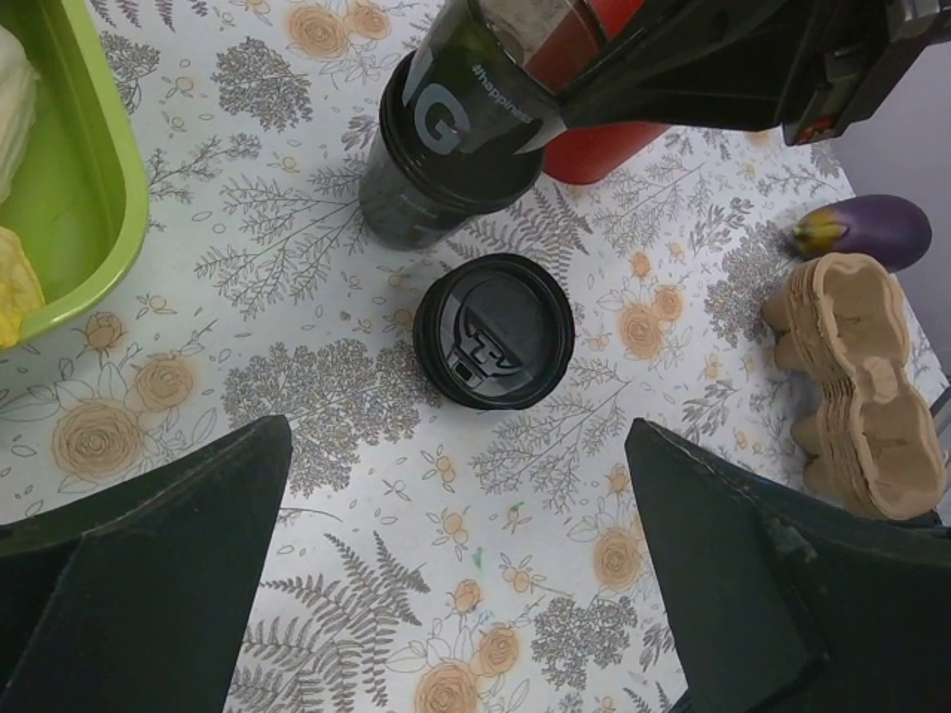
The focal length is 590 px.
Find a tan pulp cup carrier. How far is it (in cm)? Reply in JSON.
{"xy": [859, 315], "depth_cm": 50.6}
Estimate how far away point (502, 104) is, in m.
0.239
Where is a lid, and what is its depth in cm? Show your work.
Location: (494, 334)
Endpoints: (415, 331), (574, 331)
Apparent span = 574 - 415 = 159 px
Actual span ~ 9.9 cm
Distance = focal length * actual span / apparent span = 590 * 9.9 / 159 = 36.7 cm
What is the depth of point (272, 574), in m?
0.310
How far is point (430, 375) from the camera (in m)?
0.357
